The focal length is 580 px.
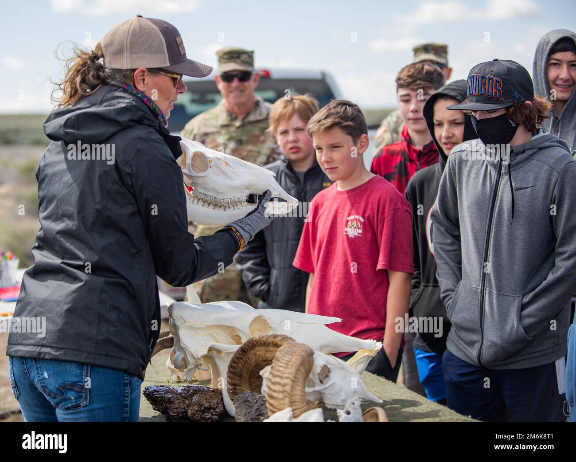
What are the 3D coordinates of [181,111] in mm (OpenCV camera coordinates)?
(-1548, -1742, 8445)

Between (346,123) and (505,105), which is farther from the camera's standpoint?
(346,123)

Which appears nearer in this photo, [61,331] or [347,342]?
[61,331]

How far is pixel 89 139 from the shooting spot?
2.02 metres

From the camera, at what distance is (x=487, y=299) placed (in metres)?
2.85

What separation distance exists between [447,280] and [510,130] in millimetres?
828

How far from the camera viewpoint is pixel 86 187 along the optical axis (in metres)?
2.03

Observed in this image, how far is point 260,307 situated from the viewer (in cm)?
453

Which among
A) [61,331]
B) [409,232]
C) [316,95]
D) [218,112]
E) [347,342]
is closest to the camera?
[61,331]

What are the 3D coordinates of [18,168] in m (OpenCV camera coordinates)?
(-9.91, -2.30, 21.36)

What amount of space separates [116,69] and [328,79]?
6.78 m

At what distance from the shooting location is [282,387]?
207 cm

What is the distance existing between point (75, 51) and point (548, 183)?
7.09 ft

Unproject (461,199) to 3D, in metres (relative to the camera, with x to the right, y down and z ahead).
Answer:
(0.91, -0.16, 3.05)

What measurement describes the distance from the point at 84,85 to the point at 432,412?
196 cm

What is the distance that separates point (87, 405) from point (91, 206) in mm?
690

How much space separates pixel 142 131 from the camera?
6.81 feet

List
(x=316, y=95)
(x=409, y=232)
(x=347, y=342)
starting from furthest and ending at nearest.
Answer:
(x=316, y=95), (x=409, y=232), (x=347, y=342)

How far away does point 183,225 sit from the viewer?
2160 mm

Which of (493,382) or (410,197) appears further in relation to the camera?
(410,197)

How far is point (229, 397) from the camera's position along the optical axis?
2467 mm
